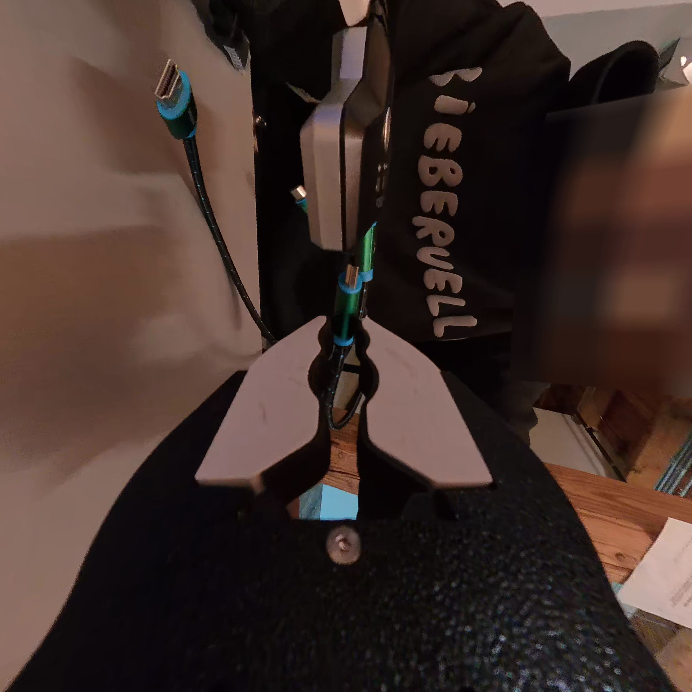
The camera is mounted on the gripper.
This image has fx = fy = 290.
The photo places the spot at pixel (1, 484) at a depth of 154 millimetres.
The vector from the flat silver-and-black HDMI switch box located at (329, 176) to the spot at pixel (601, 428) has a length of 5117 millimetres.
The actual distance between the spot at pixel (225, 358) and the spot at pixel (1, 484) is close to 173 millimetres.
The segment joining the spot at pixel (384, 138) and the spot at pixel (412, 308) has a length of 296 millimetres.
